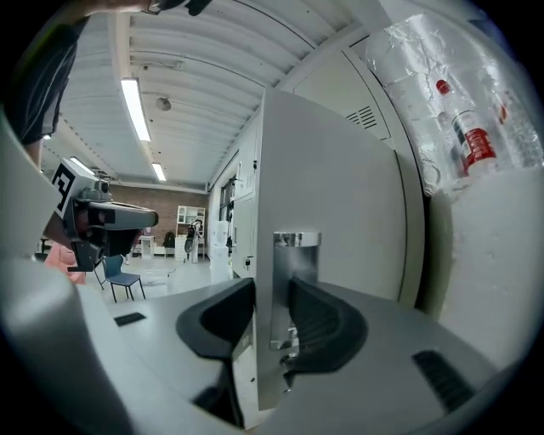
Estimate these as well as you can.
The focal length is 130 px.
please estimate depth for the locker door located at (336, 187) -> 11 cm
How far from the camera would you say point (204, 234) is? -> 433 cm
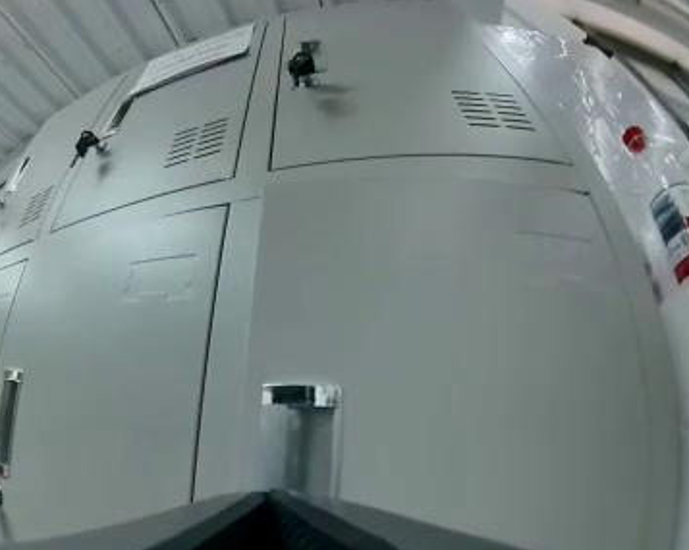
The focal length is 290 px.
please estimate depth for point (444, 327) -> 17 cm
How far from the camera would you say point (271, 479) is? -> 13 cm
